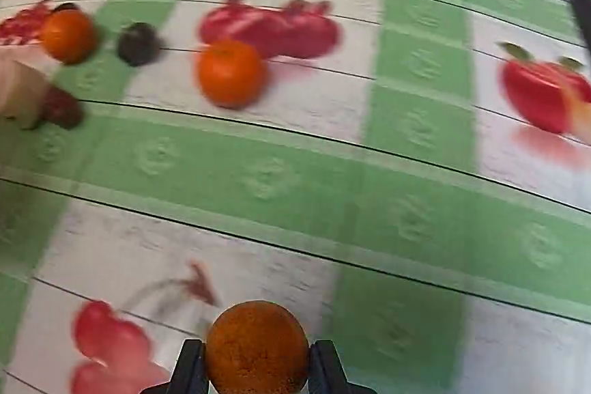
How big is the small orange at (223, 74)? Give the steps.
Real span ~ 3.4 cm
Endpoints: (196, 74), (267, 74)
Span in pixels = 267 - 196 = 71 px
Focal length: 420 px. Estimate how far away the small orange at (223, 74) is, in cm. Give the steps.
Depth = focal length * real span / span in pixels = 420 * 3.4 / 71 = 20.1 cm
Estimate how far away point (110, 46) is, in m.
0.235
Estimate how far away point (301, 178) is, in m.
0.188
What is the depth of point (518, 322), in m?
0.154
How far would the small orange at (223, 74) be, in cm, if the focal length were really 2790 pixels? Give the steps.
Depth = focal length * real span / span in pixels = 2790 * 3.4 / 71 = 133.6 cm
